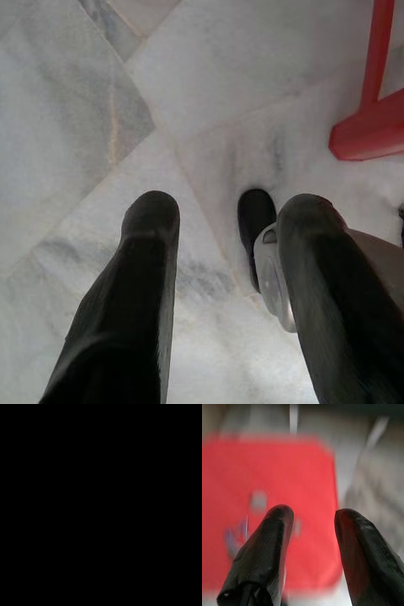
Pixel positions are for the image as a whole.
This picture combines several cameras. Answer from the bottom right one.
[INFO] the blurred keys @ x=230, y=541 depth value: 239 mm
[INFO] point x=212, y=517–the blurred keys @ x=230, y=541 distance: 48 mm
[INFO] point x=313, y=515–point x=321, y=554 distance: 60 mm
[INFO] point x=215, y=592 range from camera: 219 mm
[INFO] point x=321, y=554 depth (from camera): 242 mm
